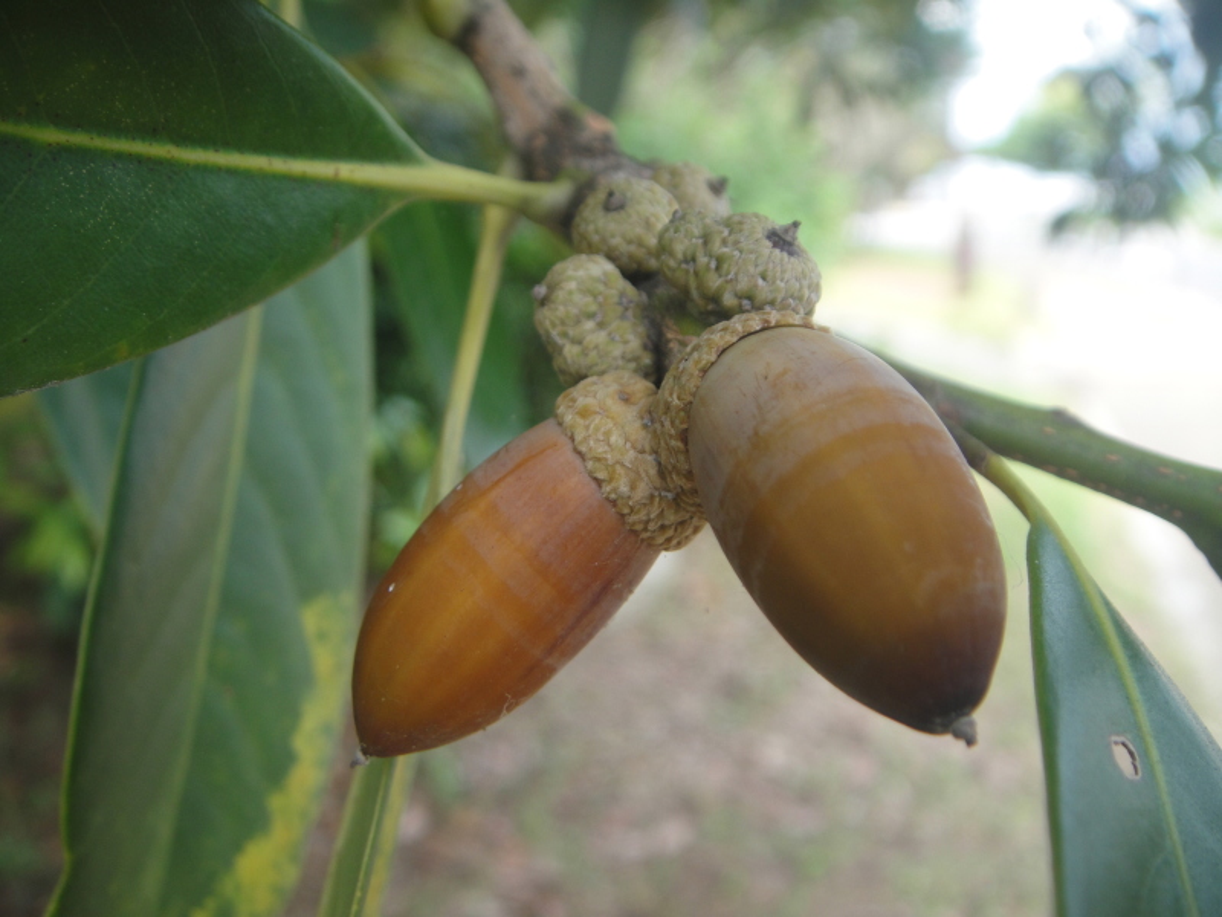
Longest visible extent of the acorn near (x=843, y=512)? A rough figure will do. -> 2 centimeters
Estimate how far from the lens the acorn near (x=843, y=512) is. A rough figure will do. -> 5 centimeters
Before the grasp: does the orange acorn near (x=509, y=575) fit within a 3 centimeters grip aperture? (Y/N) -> Y
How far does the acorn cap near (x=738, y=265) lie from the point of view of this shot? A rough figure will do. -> 6 centimeters
